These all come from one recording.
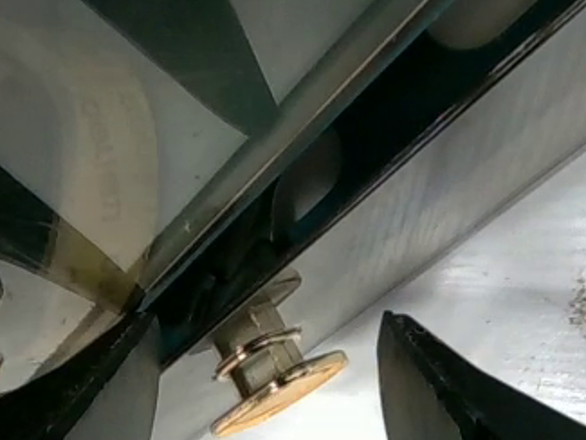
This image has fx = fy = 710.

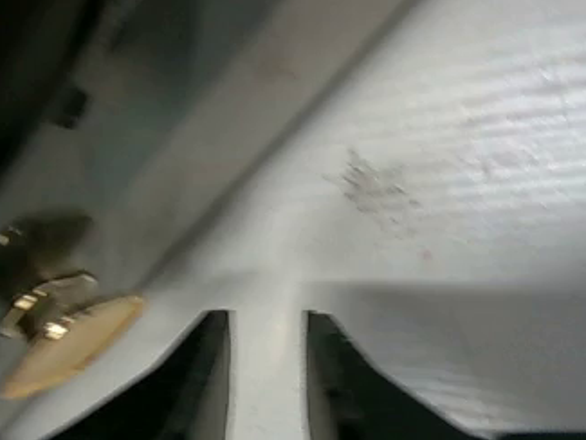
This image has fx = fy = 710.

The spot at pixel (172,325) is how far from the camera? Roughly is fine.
20cm
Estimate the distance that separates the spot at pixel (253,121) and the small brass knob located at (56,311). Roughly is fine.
7cm
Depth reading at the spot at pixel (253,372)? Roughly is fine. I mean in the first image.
18cm
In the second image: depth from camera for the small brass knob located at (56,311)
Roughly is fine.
15cm
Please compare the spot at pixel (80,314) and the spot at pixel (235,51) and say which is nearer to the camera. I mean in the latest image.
the spot at pixel (80,314)
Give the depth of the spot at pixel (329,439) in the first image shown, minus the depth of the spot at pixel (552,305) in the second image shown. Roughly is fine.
8cm
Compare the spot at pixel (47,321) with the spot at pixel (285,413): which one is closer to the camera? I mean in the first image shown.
the spot at pixel (47,321)
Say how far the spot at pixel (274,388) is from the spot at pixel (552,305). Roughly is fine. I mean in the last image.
7cm
